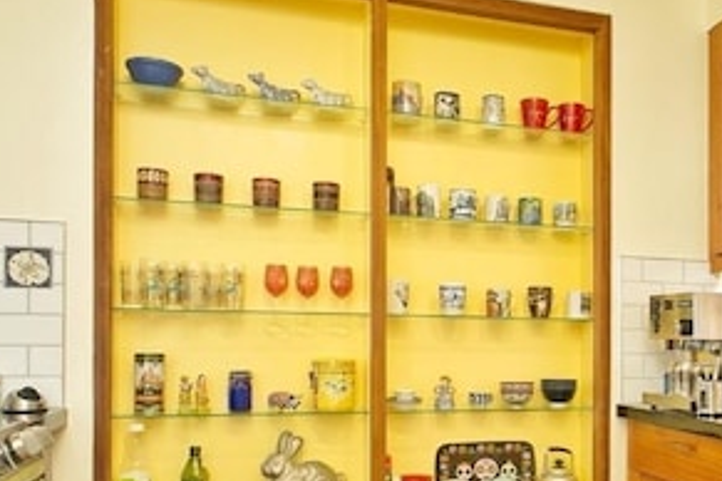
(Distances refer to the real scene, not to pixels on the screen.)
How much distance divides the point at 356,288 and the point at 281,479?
69 centimetres

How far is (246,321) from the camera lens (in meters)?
2.66

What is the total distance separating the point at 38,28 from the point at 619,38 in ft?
5.96

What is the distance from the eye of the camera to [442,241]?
2773 mm

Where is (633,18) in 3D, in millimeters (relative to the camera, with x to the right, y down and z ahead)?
(992, -796, 2736)

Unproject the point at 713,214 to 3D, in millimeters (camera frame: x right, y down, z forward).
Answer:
(1262, -103, 2575)

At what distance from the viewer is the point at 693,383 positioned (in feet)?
7.17

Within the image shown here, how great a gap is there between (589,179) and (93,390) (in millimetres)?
1771

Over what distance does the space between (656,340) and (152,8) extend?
2.00m

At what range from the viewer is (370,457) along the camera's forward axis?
2.46 m

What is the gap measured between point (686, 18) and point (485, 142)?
87 cm

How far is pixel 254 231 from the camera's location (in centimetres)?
270

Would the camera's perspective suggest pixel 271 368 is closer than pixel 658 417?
No

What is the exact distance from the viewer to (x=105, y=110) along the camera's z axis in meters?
2.46

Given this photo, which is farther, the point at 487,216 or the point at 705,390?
the point at 487,216

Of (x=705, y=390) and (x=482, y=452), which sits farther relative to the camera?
(x=482, y=452)

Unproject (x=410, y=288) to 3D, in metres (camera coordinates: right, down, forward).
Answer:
(0.19, 0.18, 2.72)

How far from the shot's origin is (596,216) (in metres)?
2.62

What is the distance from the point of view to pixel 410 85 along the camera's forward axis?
2737mm

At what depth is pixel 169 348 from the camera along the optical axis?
2597mm

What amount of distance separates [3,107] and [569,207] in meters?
1.76
